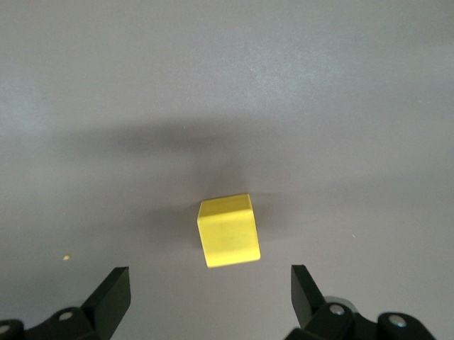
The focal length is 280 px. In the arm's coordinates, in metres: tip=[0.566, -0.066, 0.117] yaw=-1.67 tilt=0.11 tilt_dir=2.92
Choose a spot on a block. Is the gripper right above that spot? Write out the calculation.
Block: pixel (228, 230)
Where the gripper would land: (216, 217)
Offset right in the picture ≈ 0.011 m
Offset up in the picture ≈ -0.012 m
Picture right, in the arm's axes = (cos(yaw), sin(yaw)) = (cos(-1.67), sin(-1.67)) = (-0.099, -0.995)
Picture up, in the arm's axes = (-sin(yaw), cos(yaw)) = (0.995, -0.099)
Move = offset right × picture right + offset up × picture up = 0.011 × (-0.099, -0.995) + (-0.012) × (0.995, -0.099) = (-0.013, -0.010) m
Goal = tip + move = (0.566, -0.066) + (-0.013, -0.010) = (0.553, -0.076) m
Distance to move = √((-0.013)² + (-0.010)²) = 0.016 m
Lined up (within 0.02 m)? 0.016 < 0.02, so yes
